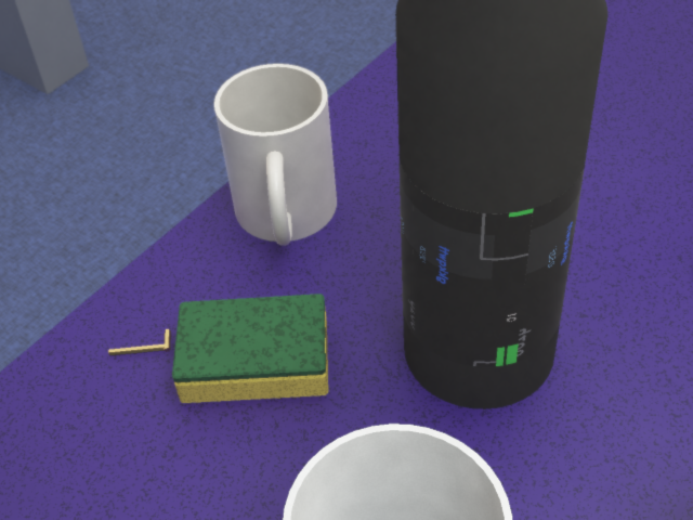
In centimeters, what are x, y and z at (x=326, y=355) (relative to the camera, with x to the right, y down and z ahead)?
(-1.2, 5.5, 58.2)

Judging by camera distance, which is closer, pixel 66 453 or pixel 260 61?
pixel 66 453

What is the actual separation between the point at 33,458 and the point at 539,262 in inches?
11.81

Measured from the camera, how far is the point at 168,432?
0.57m

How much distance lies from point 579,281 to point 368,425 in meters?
0.17

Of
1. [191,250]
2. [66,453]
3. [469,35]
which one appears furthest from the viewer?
[191,250]

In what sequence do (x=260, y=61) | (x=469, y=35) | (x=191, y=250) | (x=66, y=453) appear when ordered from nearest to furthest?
(x=469, y=35) → (x=66, y=453) → (x=191, y=250) → (x=260, y=61)

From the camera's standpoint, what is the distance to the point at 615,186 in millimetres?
682

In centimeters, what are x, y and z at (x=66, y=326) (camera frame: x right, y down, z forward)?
(-17.5, 4.2, 62.7)

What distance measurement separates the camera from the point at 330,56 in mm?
1834

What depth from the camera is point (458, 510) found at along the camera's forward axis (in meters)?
0.45

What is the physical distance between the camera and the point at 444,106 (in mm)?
420

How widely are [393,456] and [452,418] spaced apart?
12.8 centimetres

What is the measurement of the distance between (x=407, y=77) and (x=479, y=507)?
185 mm

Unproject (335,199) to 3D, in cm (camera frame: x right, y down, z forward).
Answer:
(-0.8, -4.0, 67.8)

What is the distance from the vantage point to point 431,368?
22.07 inches

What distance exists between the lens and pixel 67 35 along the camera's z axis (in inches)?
70.10

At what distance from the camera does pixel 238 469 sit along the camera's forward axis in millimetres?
551

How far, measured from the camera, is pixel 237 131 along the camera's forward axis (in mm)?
603

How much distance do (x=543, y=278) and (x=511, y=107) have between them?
0.12 meters

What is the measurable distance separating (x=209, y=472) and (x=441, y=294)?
0.16 meters
